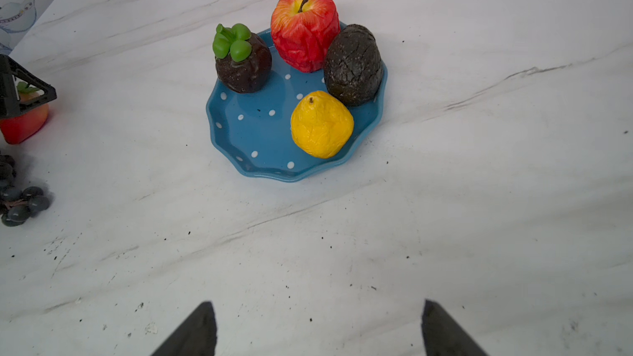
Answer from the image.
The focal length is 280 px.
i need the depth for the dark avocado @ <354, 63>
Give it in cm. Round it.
25
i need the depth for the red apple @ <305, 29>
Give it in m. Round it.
0.27
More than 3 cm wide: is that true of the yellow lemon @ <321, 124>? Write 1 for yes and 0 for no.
1
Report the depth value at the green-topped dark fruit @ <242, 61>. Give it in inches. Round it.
11
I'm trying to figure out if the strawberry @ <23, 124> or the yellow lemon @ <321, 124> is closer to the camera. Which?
yellow lemon
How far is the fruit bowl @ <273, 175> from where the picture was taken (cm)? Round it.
26
